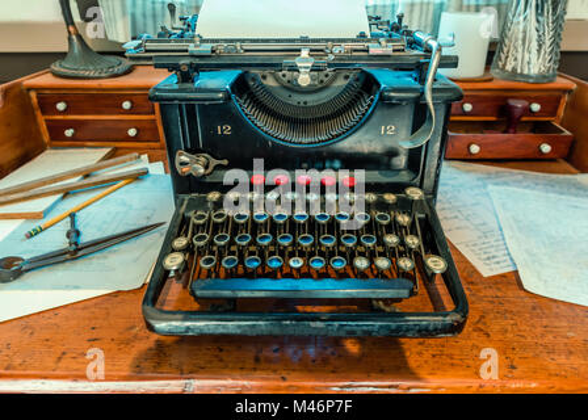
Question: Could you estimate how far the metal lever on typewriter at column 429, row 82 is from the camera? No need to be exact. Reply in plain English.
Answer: 479 mm or so.

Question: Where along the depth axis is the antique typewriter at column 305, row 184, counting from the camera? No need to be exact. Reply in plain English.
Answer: I'd say 543 mm.

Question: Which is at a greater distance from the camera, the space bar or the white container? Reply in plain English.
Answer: The white container, it's more distant.

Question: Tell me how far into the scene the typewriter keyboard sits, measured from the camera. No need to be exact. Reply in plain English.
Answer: 506 mm from the camera.

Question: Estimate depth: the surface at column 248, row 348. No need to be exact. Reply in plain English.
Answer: Estimated at 439 mm.

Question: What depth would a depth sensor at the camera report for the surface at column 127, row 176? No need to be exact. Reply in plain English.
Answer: 693 mm or so.

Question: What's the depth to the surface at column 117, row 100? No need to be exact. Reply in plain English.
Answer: About 749 mm from the camera.

